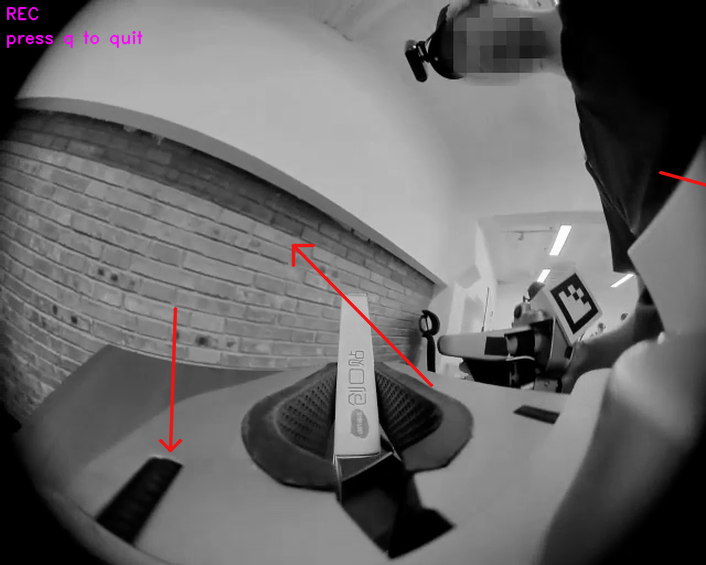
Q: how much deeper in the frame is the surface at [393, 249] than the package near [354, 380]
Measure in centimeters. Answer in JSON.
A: {"result_cm": 79.2}
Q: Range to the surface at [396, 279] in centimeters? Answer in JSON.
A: {"result_cm": 106.5}
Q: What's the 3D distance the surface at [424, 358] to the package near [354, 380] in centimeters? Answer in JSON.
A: {"result_cm": 149.2}
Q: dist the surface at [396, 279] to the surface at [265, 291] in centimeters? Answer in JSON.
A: {"result_cm": 78.3}
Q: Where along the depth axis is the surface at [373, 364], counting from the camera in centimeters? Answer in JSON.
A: {"result_cm": 10.2}
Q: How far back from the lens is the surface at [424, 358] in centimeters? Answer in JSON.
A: {"result_cm": 131.8}
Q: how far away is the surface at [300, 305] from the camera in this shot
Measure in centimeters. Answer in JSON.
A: {"result_cm": 65.3}
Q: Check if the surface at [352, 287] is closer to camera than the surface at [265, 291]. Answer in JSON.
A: {"result": false}
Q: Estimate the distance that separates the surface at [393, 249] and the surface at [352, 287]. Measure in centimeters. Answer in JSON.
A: {"result_cm": 30.7}
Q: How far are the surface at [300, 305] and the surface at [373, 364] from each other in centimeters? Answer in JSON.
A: {"result_cm": 59.7}
